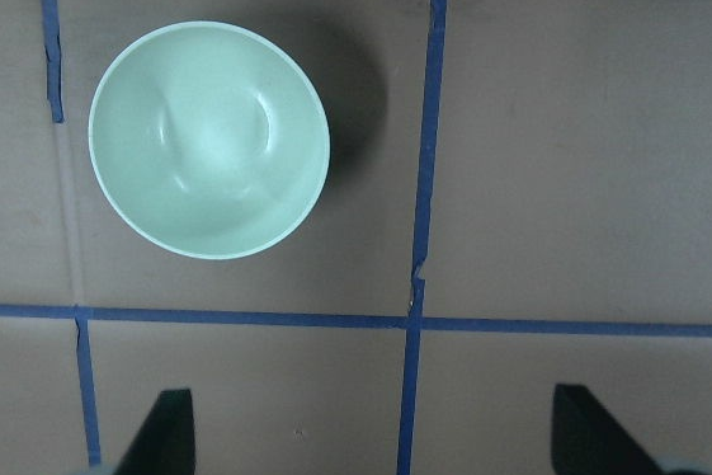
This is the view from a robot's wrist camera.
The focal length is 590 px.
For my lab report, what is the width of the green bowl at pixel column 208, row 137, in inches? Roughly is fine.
roughly 5 in

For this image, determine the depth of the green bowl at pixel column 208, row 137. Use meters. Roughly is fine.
roughly 0.38 m

